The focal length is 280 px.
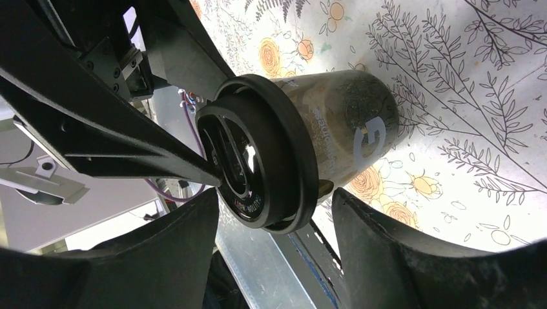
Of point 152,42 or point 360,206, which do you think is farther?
point 152,42

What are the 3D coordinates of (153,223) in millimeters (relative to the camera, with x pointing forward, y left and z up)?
(93, 40, -23)

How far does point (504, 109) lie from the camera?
13.3 centimetres

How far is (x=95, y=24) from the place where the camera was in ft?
0.45

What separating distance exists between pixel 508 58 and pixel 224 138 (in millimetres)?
139

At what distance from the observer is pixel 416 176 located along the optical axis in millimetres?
186

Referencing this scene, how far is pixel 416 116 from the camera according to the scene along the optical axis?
17.2 centimetres

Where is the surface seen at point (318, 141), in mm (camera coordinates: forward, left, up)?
(131, -21, 6)

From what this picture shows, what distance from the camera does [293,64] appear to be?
0.826ft

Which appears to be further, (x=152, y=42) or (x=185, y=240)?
(x=152, y=42)

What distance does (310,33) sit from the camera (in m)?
0.22

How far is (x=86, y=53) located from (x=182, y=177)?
0.259 feet

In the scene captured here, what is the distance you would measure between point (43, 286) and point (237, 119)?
9.1 centimetres

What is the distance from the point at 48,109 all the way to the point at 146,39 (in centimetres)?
7.2

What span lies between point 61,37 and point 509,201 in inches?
9.24

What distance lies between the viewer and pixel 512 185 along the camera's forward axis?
0.462 feet

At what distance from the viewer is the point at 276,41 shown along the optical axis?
262mm

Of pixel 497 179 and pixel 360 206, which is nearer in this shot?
pixel 360 206

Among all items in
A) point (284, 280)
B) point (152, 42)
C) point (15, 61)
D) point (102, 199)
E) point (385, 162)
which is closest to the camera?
point (15, 61)

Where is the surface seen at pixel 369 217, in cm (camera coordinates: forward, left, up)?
(9.8, -3.4, -2.2)

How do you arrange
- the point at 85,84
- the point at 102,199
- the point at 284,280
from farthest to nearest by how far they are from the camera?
the point at 102,199 → the point at 284,280 → the point at 85,84

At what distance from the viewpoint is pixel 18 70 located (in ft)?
0.30
